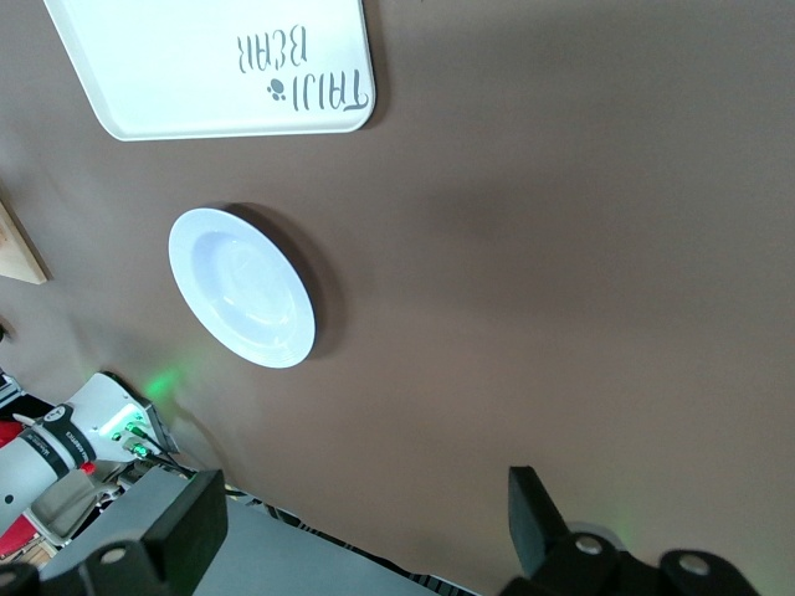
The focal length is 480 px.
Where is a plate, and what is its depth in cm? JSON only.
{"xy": [239, 284], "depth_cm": 60.7}
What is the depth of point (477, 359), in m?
0.495
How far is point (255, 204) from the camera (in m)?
0.529
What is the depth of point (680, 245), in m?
0.345
